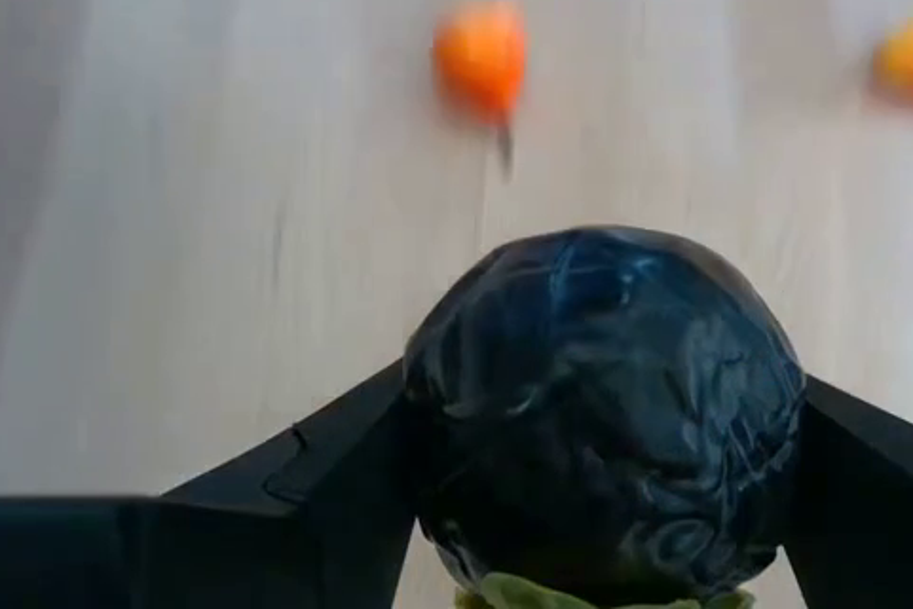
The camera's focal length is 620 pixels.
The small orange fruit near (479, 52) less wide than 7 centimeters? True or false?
True.

